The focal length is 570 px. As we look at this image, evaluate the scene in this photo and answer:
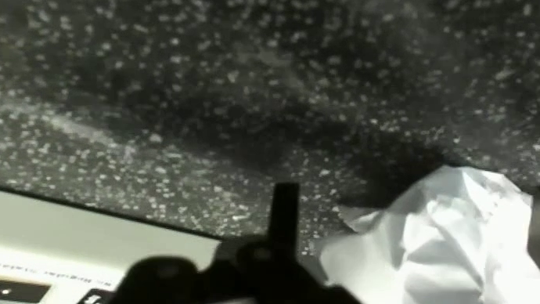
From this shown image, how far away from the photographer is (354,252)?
133mm

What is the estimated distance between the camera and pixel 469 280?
0.438ft

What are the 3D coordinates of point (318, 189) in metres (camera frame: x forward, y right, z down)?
(0.184, 0.016, 0.012)

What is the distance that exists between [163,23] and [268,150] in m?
0.055

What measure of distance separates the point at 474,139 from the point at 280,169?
5.7 cm

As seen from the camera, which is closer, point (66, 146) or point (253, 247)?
point (253, 247)

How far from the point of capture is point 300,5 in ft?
0.370

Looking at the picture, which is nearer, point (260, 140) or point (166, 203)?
point (260, 140)

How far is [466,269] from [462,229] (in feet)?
0.034

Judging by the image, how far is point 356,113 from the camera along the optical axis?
0.144 meters

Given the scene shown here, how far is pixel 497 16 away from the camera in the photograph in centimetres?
11.1

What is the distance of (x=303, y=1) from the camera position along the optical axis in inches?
4.40

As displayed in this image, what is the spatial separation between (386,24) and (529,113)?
0.050 meters

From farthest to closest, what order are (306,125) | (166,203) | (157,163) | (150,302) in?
(166,203)
(157,163)
(306,125)
(150,302)

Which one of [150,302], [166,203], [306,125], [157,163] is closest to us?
[150,302]

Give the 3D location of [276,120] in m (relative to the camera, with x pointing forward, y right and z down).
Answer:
(0.150, 0.002, -0.008)

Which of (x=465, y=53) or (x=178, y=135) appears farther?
(x=178, y=135)

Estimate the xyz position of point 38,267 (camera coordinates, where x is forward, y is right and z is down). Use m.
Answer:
(0.197, -0.076, 0.038)

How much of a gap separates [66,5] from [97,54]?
0.60 inches

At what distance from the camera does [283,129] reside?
0.503 ft

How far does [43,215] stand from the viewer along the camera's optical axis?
19.8 cm

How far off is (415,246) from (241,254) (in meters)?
0.042

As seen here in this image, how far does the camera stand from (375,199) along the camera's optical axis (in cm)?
18.8
